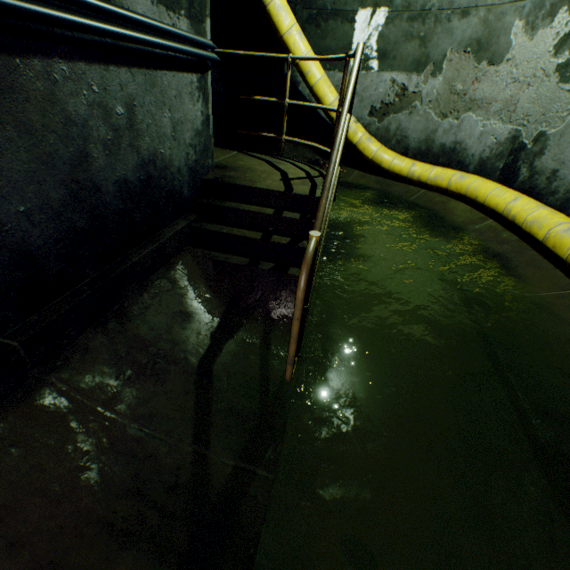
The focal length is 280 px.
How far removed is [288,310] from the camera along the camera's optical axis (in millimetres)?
2475

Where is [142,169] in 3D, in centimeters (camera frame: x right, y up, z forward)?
(-109, 88, 218)

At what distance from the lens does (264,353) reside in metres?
2.25

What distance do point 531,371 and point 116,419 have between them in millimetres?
3066

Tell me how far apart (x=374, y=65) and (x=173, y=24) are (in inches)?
211

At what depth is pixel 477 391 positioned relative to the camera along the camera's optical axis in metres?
2.31

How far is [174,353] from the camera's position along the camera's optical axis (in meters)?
2.01

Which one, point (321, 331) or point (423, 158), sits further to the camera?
point (423, 158)

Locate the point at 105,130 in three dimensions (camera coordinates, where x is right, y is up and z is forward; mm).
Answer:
(-1122, 966, 1781)

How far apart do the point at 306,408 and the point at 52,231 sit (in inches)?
76.0

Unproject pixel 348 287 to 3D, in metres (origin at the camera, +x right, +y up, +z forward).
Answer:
(0.76, -0.03, 3.39)

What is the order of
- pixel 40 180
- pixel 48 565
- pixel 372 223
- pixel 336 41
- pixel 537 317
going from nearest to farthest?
pixel 48 565, pixel 40 180, pixel 537 317, pixel 372 223, pixel 336 41

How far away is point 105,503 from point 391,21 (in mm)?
7881

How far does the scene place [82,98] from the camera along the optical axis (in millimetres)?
1591

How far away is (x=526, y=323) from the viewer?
2.85 metres

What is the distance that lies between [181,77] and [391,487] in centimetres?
337

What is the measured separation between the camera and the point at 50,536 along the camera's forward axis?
1.19 metres

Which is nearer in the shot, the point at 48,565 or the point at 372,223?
the point at 48,565

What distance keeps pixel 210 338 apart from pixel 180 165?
1.64m

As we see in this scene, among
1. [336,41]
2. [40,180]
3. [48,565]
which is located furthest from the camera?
[336,41]

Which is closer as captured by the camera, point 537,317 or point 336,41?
point 537,317

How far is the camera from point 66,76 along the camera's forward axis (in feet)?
4.85

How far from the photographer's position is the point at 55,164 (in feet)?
4.99
